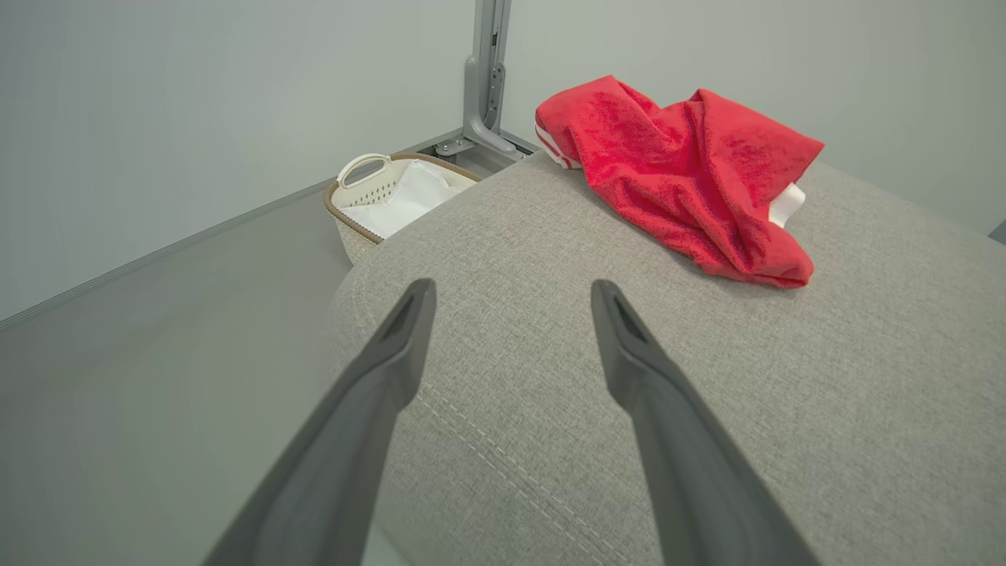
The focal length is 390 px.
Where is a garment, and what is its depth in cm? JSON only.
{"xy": [689, 163], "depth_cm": 26.3}
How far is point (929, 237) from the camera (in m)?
0.30
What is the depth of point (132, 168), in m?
0.51
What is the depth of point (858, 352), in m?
0.21
